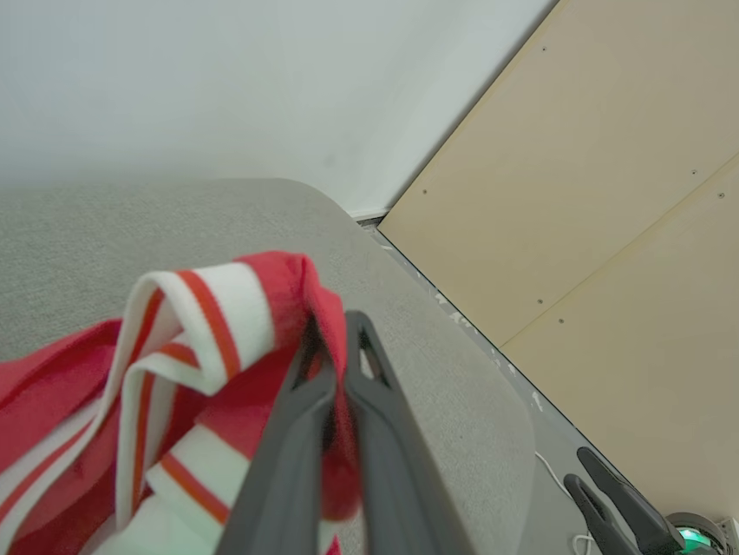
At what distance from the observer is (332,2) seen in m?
0.560

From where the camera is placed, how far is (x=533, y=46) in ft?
3.447

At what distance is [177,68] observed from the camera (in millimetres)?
462

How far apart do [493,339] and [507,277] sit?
8.08 inches

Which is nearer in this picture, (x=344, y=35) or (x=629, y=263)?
(x=344, y=35)

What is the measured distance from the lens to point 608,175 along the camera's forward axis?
1082 millimetres

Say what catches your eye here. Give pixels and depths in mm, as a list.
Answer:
- tan board (684, 221): 1056 mm

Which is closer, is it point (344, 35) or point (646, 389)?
point (344, 35)

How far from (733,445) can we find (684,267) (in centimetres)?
50.8

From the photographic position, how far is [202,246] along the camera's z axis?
14.90 inches

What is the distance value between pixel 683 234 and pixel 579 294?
0.271 m

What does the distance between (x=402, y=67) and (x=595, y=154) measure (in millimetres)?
572

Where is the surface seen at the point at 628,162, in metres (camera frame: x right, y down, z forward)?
(0.617, -0.275, 1.057)

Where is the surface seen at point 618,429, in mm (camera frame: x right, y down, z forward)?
(708, 435, 1290)

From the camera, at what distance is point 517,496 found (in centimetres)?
44.9

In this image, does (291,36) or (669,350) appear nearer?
(291,36)

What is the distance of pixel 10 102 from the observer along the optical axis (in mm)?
352

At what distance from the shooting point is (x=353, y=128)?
2.737 ft
